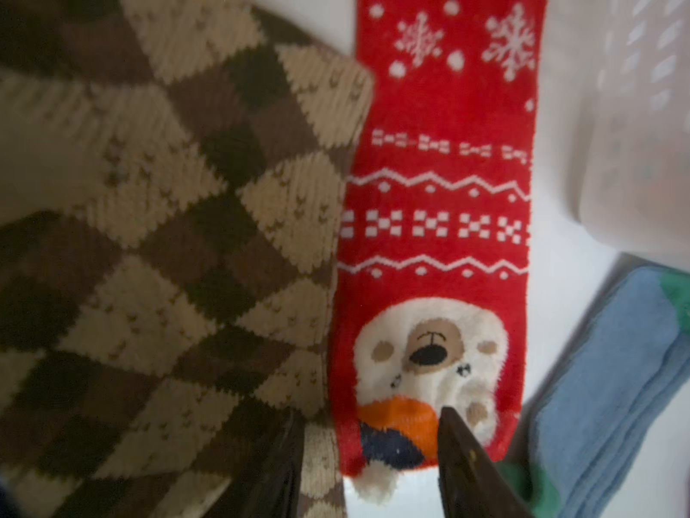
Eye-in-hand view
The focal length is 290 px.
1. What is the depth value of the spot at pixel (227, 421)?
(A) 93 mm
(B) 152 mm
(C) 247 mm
A
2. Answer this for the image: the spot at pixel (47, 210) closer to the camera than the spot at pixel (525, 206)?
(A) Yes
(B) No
A
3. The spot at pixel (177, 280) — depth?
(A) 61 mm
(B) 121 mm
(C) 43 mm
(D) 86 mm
D
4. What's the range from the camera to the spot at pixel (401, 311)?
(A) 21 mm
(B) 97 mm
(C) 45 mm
B
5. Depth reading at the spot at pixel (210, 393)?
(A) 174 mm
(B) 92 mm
B
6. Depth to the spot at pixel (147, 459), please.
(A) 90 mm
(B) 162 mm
A
